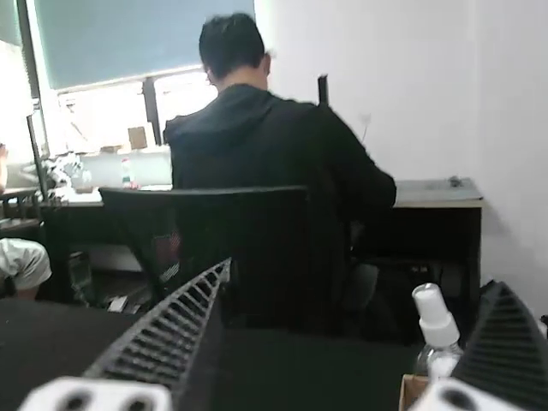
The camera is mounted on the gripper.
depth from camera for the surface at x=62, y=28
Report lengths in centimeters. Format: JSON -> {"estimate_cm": 267.2}
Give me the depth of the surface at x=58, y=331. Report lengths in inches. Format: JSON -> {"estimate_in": 21.2}
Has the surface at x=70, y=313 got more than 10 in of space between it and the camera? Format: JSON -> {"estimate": true}
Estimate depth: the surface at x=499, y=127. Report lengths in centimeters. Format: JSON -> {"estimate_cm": 148.6}
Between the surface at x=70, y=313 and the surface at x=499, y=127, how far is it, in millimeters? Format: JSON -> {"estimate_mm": 1550}
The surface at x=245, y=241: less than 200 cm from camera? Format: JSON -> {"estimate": true}
